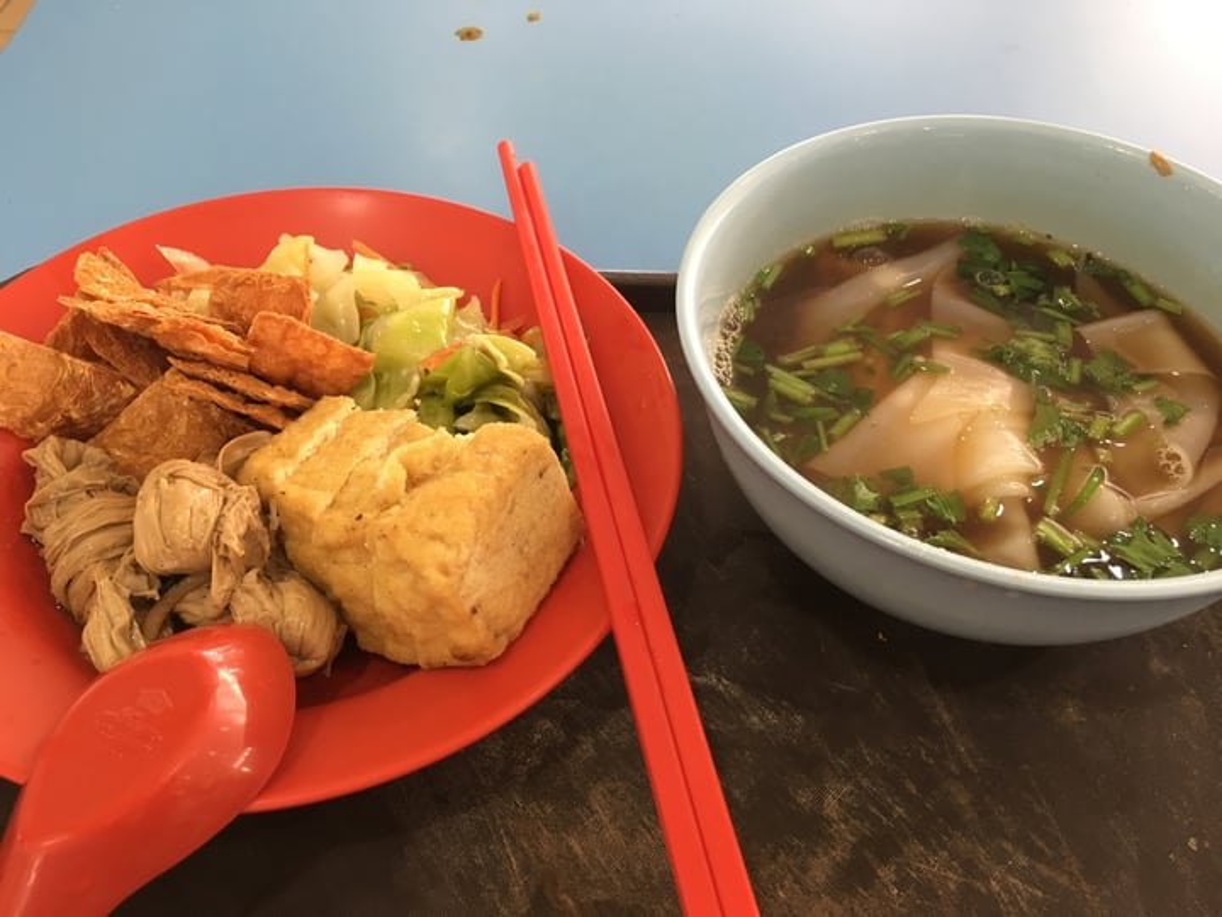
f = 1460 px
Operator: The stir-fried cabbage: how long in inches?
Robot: 4.1 in
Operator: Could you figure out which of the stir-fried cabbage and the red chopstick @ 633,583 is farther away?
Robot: the stir-fried cabbage
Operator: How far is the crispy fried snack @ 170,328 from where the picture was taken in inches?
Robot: 16.2 in
